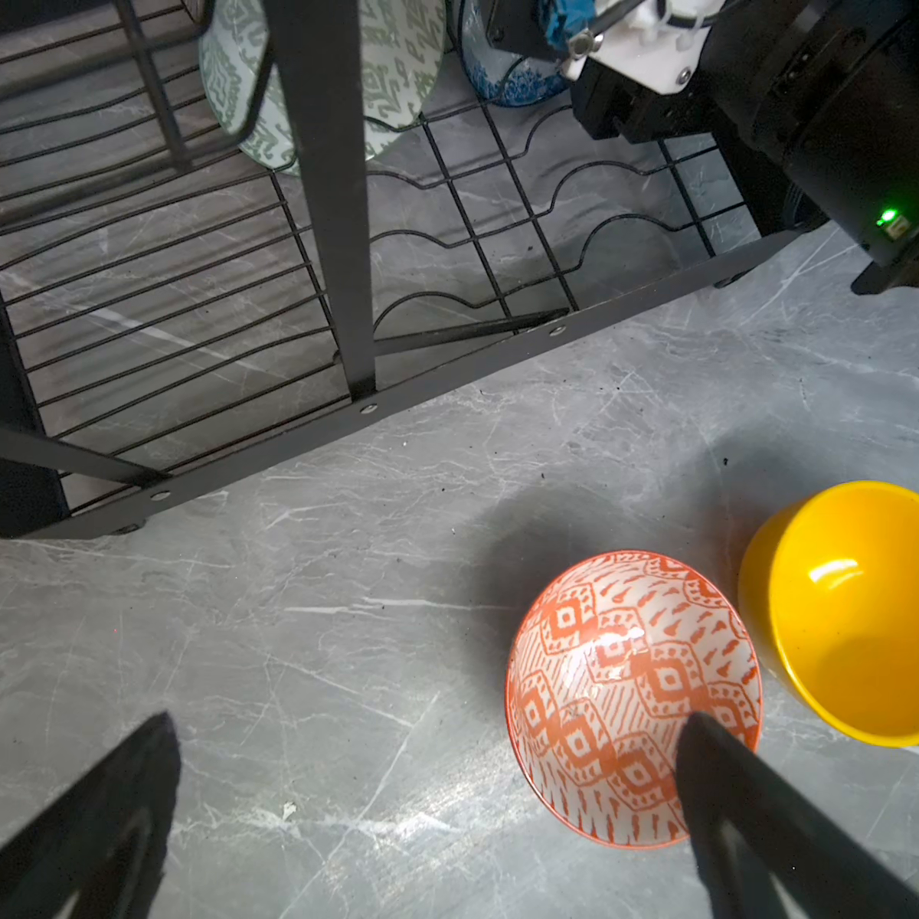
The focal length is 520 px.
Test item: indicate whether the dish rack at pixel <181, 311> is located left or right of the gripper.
Left!
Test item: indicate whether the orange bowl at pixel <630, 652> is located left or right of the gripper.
Right!
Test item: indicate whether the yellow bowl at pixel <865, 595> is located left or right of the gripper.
Right!
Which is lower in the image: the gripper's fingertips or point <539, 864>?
In the image, point <539, 864> appears lower than the gripper's fingertips.
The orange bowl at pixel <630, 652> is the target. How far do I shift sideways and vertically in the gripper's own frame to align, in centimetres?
The alignment correction needed for the orange bowl at pixel <630, 652> in the end effector's frame is 10.7 cm right and 12.3 cm down.
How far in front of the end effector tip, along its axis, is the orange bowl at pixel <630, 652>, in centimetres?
Something like 13.5 cm.
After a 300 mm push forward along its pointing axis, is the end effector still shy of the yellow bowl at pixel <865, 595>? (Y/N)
N
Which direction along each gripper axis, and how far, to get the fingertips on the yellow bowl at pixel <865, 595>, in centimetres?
It's 23.5 cm right, 10.1 cm down and 15.0 cm forward.
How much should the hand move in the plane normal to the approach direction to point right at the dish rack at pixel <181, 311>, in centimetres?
To center the dish rack at pixel <181, 311> on the tool axis, the gripper moves 13.5 cm left and 2.4 cm up.
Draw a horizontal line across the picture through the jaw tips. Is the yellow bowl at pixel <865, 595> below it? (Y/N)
N.
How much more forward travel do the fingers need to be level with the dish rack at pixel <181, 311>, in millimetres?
228 mm forward.
